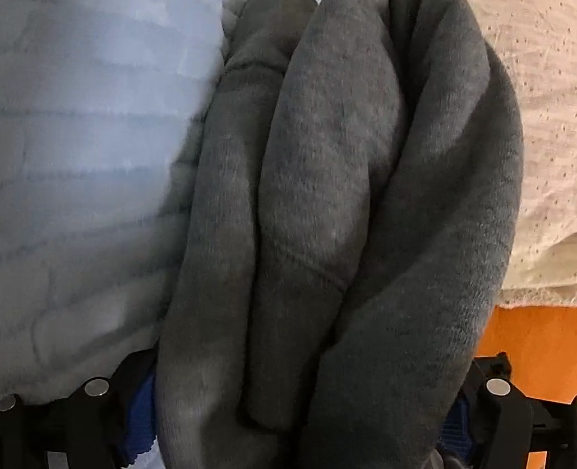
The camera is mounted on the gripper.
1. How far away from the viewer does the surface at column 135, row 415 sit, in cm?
Estimated at 7.2 cm.
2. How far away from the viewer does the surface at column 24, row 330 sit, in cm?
Estimated at 6.4 cm.
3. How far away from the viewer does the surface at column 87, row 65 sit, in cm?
Estimated at 7.6 cm.
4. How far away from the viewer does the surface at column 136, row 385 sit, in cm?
Estimated at 7.8 cm.
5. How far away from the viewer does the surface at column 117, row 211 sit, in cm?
Estimated at 9.2 cm.
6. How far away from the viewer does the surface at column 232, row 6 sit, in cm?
Estimated at 13.4 cm.
